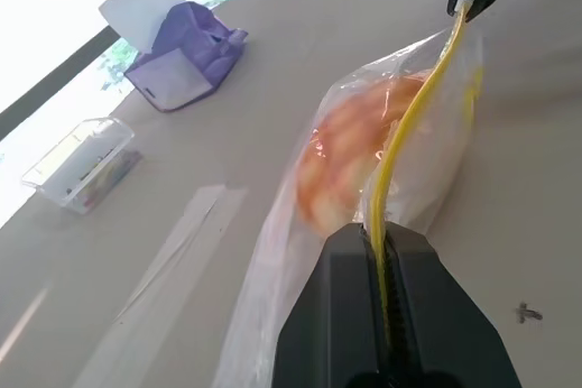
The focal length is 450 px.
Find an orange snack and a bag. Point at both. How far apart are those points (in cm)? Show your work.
Orange snack: at (341, 156), depth ≈ 19.5 cm
Bag: at (321, 197), depth ≈ 19.4 cm
Difference in the image plane ≈ 2.0 cm
Depth difference = 19.5 - 19.4 = 0.1 cm
Distance = √(difference in the image plane² + depth difference²) = √(2.0² + 0.1²) = 2.0 cm
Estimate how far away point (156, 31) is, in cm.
48.1
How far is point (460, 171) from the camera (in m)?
0.21
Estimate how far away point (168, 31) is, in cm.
47.2
